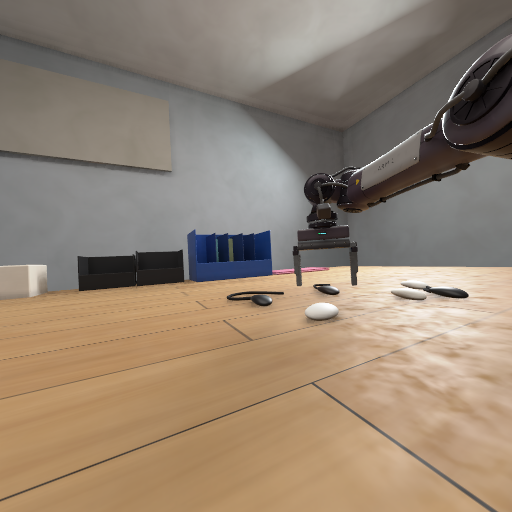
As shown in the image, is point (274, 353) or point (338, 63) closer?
point (274, 353)

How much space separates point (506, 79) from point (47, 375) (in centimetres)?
54.2

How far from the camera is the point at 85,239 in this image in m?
2.050

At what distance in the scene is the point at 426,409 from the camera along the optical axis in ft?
0.576

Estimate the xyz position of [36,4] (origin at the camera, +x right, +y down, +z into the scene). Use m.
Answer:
(-1.635, -1.873, 1.655)

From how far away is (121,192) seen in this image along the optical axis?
219.2cm

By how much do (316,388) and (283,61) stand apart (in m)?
2.928

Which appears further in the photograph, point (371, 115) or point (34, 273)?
point (371, 115)

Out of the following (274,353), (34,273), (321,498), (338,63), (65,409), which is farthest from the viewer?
(338,63)

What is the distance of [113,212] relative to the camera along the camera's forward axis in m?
2.156

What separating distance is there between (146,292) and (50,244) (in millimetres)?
1596

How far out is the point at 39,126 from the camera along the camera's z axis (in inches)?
74.41

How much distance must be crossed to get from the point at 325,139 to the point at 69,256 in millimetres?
3588

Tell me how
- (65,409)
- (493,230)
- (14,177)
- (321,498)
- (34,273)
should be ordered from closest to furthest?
(321,498), (65,409), (34,273), (14,177), (493,230)

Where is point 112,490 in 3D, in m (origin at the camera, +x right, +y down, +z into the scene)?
(-0.081, 0.132, 0.125)

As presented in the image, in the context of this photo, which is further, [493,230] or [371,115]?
[371,115]

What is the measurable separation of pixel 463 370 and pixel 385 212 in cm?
326.1

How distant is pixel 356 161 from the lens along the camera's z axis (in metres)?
3.386

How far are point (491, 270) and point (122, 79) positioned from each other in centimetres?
335.7

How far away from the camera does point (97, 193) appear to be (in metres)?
2.104

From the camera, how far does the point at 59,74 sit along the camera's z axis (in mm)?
1964

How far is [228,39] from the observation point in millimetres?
1994

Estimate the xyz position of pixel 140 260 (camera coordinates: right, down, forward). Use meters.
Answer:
(-0.812, 0.032, 1.562)
